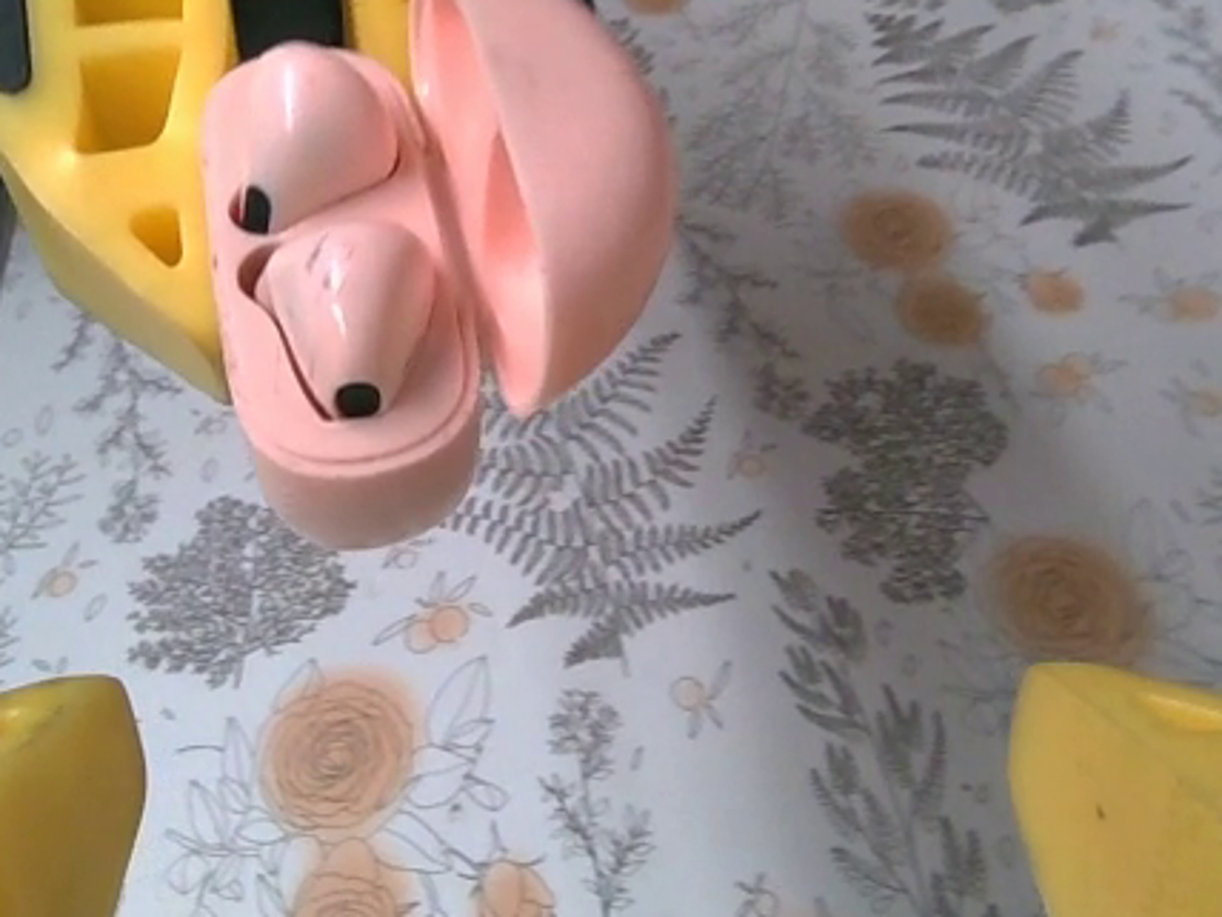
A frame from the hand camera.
<question>Is it true that the tiny earbud at x=346, y=292 is anywhere but the left half of the image?
A. yes
B. no</question>
<answer>B</answer>
<question>Scanning the photo bottom row first and moving up, which gets encountered later, the tiny earbud at x=346, y=292 or the orange printed rose at x=341, y=741?
A. the orange printed rose
B. the tiny earbud</question>
<answer>B</answer>
<question>Is this statement false or true: the tiny earbud at x=346, y=292 is smaller than the orange printed rose at x=341, y=741 in real life?
A. false
B. true</question>
<answer>B</answer>
<question>Centered and lined up on top of the orange printed rose at x=341, y=741, would the tiny earbud at x=346, y=292 extend past both ends of it?
A. no
B. yes</question>
<answer>A</answer>
<question>If the tiny earbud at x=346, y=292 gets picked up only if it is not farther from the camera than the orange printed rose at x=341, y=741, does the tiny earbud at x=346, y=292 get picked up?
A. yes
B. no</question>
<answer>A</answer>
<question>To stretch a string straight from the camera to one object, which needs the longer string, the tiny earbud at x=346, y=292 or the orange printed rose at x=341, y=741?
A. the tiny earbud
B. the orange printed rose</question>
<answer>B</answer>
